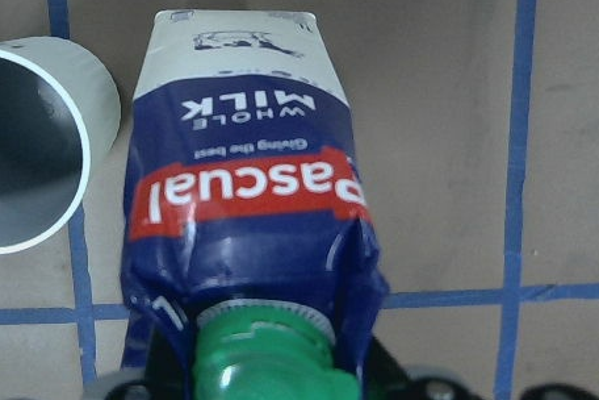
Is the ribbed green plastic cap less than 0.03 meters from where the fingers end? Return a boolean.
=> false
